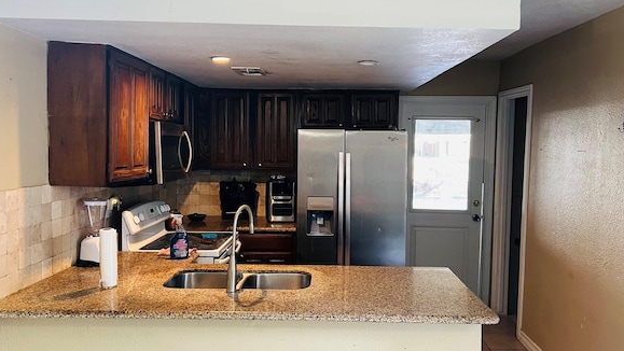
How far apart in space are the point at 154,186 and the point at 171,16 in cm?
233

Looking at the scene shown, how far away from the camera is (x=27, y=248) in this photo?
2.07 metres

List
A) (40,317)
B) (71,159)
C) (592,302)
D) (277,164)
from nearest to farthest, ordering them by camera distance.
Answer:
(40,317)
(71,159)
(592,302)
(277,164)

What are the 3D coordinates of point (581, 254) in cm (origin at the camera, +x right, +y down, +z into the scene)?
(170, 50, 289)

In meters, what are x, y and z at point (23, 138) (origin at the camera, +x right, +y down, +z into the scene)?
(-1.29, -0.17, 2.05)

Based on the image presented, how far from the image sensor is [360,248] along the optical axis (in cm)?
355

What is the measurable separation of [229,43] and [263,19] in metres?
0.40

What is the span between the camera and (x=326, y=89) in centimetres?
402

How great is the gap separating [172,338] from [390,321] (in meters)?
0.90

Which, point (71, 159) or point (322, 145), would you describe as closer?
point (71, 159)

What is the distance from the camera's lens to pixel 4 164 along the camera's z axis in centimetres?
193

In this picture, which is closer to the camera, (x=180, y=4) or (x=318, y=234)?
(x=180, y=4)

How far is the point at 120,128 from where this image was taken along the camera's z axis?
2.38 metres

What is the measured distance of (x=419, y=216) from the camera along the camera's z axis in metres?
4.46

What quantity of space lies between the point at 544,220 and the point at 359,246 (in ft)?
4.51

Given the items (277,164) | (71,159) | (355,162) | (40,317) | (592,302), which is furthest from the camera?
(277,164)

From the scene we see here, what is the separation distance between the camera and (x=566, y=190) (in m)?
3.09

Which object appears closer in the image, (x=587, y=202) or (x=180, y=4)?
(x=180, y=4)

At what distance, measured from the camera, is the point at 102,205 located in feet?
8.38

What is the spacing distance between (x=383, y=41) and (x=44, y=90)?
63.9 inches

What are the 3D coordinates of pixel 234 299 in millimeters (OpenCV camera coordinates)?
(-331, 531, 1960)

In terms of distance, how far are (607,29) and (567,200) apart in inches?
43.2

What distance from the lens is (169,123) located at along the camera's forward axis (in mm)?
3173
